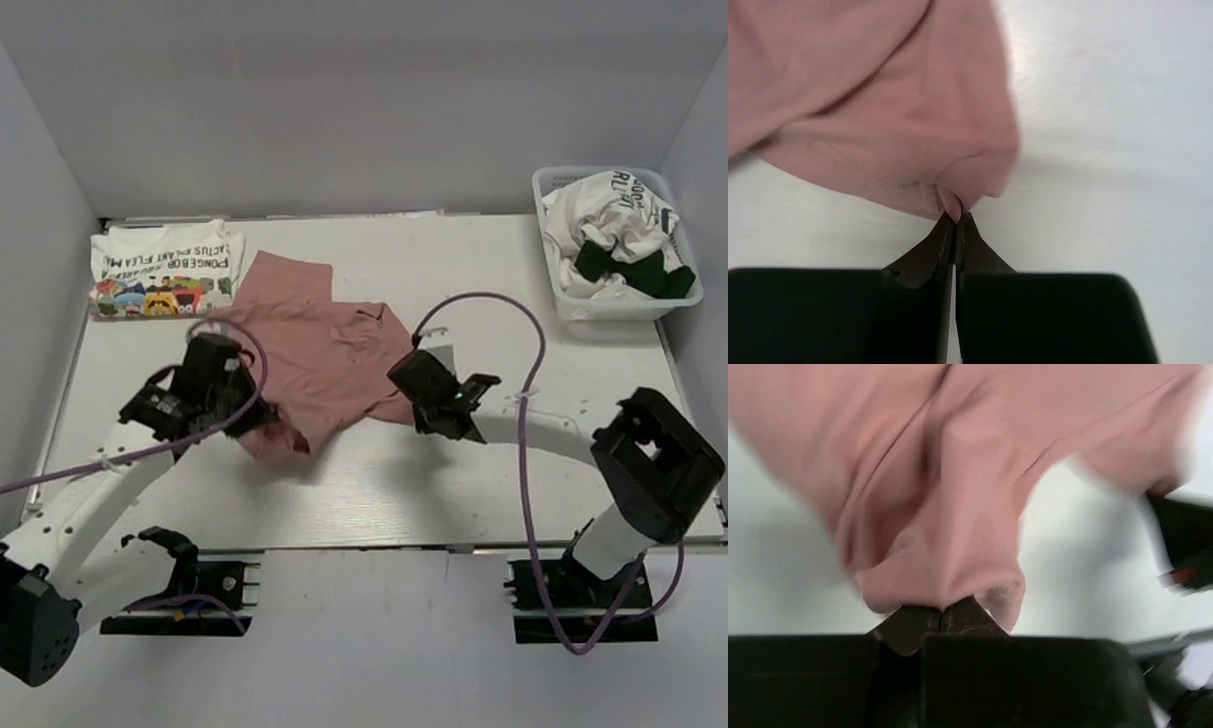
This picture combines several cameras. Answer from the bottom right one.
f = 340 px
Q1. What's the z-distance of the spot at 789,521 from the camera?
A1. The scene depth at the spot at 789,521 is 0.206 m.

Q2. closer one? the spot at 1085,672 / the dusty-pink t-shirt at 951,460
A2. Of the two, the spot at 1085,672 and the dusty-pink t-shirt at 951,460, the one nearest the camera is the spot at 1085,672.

Q3. Does the spot at 1163,409 appear deeper in the image than the spot at 1114,563? True or false?
A3. False.

Q4. Tell me how far into the scene the spot at 748,597 sits, measured from the camera.
A4. Seen from the camera, the spot at 748,597 lies at a depth of 0.212 m.

